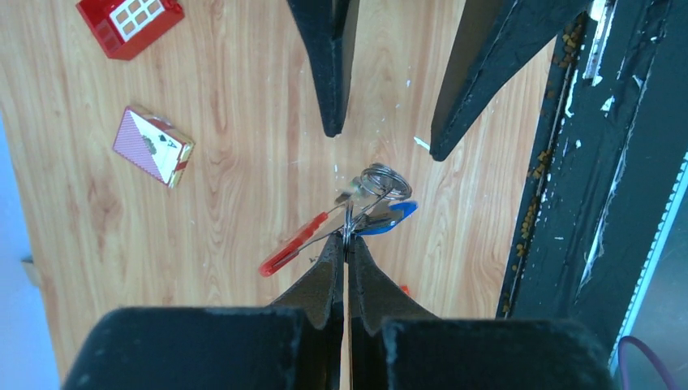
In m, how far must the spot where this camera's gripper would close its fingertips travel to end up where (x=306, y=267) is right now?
0.33

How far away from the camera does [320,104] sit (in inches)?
4.36

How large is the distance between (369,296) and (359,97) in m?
0.34

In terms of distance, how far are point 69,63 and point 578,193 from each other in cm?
63.7

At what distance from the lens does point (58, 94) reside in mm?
467

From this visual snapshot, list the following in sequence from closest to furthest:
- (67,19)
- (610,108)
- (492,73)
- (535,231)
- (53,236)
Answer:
(492,73), (610,108), (535,231), (67,19), (53,236)

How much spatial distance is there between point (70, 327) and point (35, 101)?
1.216ft

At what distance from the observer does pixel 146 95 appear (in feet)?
1.45

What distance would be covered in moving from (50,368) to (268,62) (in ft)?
2.27

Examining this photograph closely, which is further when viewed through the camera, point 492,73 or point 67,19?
point 67,19

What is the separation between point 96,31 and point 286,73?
0.22 meters

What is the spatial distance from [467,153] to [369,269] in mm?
315

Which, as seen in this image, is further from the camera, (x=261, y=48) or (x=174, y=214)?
(x=174, y=214)

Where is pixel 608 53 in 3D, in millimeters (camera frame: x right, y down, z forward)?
(248, -139, 333)

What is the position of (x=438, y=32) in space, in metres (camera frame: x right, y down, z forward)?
(0.090, -0.169, 0.356)

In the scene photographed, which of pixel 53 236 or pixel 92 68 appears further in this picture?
pixel 53 236

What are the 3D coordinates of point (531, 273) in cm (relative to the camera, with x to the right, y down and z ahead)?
(21.2, 8.8, 40.8)

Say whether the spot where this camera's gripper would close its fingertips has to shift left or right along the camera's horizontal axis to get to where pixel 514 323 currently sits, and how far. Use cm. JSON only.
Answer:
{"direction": "right", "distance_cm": 1.7}

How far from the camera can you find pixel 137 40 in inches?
15.85

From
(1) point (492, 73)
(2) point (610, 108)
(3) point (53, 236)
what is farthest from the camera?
(3) point (53, 236)

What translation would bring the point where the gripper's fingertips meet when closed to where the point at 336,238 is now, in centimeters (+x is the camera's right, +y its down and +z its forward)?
(-0.4, -0.2, -1.7)

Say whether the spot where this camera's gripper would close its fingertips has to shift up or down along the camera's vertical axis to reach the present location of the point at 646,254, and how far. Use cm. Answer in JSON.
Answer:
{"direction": "down", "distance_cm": 4.3}

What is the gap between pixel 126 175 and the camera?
1.580 feet

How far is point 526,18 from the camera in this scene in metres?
0.08

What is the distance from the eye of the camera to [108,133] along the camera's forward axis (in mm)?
468

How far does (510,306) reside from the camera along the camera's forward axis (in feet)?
1.40

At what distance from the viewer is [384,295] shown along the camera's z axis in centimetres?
8.3
